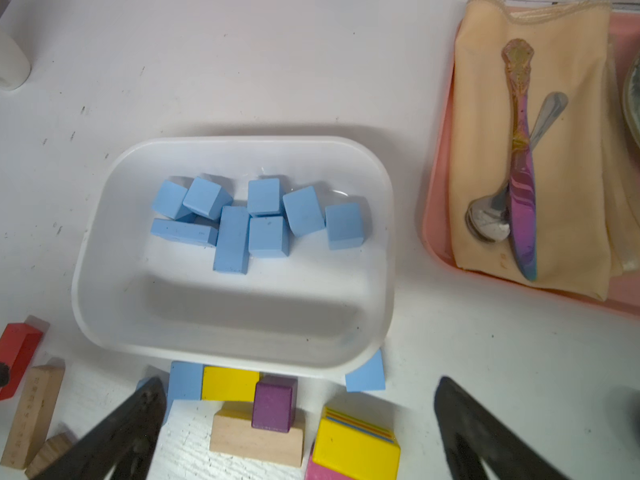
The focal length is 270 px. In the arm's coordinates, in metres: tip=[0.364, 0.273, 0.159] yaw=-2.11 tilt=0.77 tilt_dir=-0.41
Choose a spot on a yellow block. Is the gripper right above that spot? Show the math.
Yellow block: pixel (356, 449)
Going straight down, the gripper lands at: (317, 363)
Offset right in the image ≈ 0.024 m
Offset up in the image ≈ -0.056 m
Image right, in the arm's axes = (cos(yaw), sin(yaw)) = (cos(-2.11), sin(-2.11)) = (-0.513, -0.858)
Image up, in the arm's axes = (-sin(yaw), cos(yaw)) = (0.858, -0.513)
Move = offset right * image right + offset up * image up = 0.024 * (-0.513, -0.858) + (-0.056) * (0.858, -0.513) = (-0.060, 0.008) m
Goal = tip + move = (0.364, 0.273) + (-0.060, 0.008) = (0.304, 0.281) m
Length of the move = sqrt((-0.060)^2 + 0.008^2) = 0.061 m
Lined up (within 0.02 m)? 0.061 >= 0.02, so no
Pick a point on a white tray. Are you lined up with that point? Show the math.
White tray: pixel (300, 317)
Going straight down, the gripper lands at: (317, 363)
Offset right in the image ≈ -0.019 m
Offset up in the image ≈ 0.028 m
Image right, in the arm's axes = (cos(yaw), sin(yaw)) = (cos(-2.11), sin(-2.11)) = (-0.513, -0.858)
Image up, in the arm's axes = (-sin(yaw), cos(yaw)) = (0.858, -0.513)
Move = offset right * image right + offset up * image up = -0.019 * (-0.513, -0.858) + 0.028 * (0.858, -0.513) = (0.034, 0.002) m
Goal = tip + move = (0.364, 0.273) + (0.034, 0.002) = (0.398, 0.275) m
Length of the move = sqrt(0.034^2 + 0.002^2) = 0.034 m
Lined up (within 0.02 m)? 0.034 >= 0.02, so no
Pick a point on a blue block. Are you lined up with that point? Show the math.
Blue block: pixel (300, 202)
Going straight down, the gripper lands at: (317, 363)
Offset right in the image ≈ -0.015 m
Offset up in the image ≈ 0.119 m
Image right, in the arm's axes = (cos(yaw), sin(yaw)) = (cos(-2.11), sin(-2.11)) = (-0.513, -0.858)
Image up, in the arm's axes = (-sin(yaw), cos(yaw)) = (0.858, -0.513)
Move = offset right * image right + offset up * image up = -0.015 * (-0.513, -0.858) + 0.119 * (0.858, -0.513) = (0.110, -0.048) m
Goal = tip + move = (0.364, 0.273) + (0.110, -0.048) = (0.474, 0.225) m
Length of the move = sqrt(0.110^2 + (-0.048)^2) = 0.120 m
Lined up (within 0.02 m)? 0.120 >= 0.02, so no
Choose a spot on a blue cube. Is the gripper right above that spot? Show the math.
Blue cube: pixel (343, 215)
Going straight down, the gripper lands at: (317, 363)
Offset right in the image ≈ 0.022 m
Offset up in the image ≈ 0.106 m
Image right, in the arm's axes = (cos(yaw), sin(yaw)) = (cos(-2.11), sin(-2.11)) = (-0.513, -0.858)
Image up, in the arm's axes = (-sin(yaw), cos(yaw)) = (0.858, -0.513)
Move = offset right * image right + offset up * image up = 0.022 * (-0.513, -0.858) + 0.106 * (0.858, -0.513) = (0.080, -0.073) m
Goal = tip + move = (0.364, 0.273) + (0.080, -0.073) = (0.444, 0.200) m
Length of the move = sqrt(0.080^2 + (-0.073)^2) = 0.108 m
Lined up (within 0.02 m)? 0.108 >= 0.02, so no
